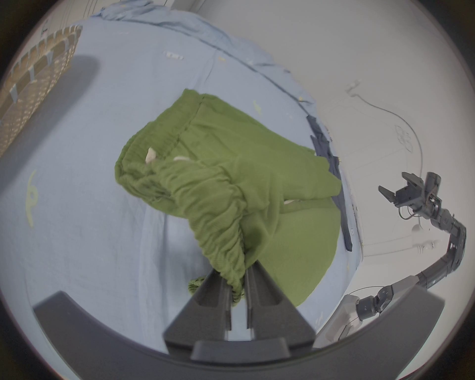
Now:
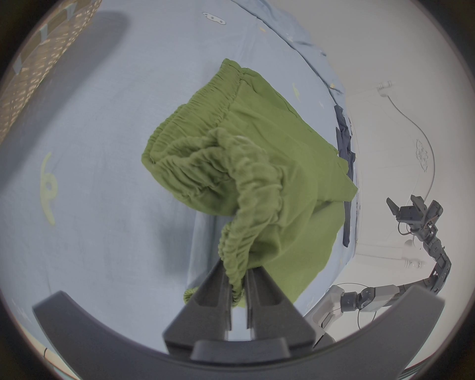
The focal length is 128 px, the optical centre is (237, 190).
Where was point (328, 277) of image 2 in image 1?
[338, 286]
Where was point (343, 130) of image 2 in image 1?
[319, 137]
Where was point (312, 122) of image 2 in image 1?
[279, 131]
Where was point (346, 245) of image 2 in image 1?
[349, 249]
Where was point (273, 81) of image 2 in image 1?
[230, 100]
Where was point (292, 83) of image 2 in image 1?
[253, 100]
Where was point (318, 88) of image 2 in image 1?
[285, 102]
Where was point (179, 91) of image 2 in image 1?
[136, 118]
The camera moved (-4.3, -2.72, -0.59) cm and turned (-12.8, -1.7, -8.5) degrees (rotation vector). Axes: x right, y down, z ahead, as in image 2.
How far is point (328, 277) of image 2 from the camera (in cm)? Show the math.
Same point in image 1: (338, 286)
Lens distortion: too large to triangulate
Depth ≈ 34.5 cm
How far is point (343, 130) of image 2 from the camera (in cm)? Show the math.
Same point in image 1: (319, 137)
Lens distortion: too large to triangulate
Depth ≈ 47.1 cm
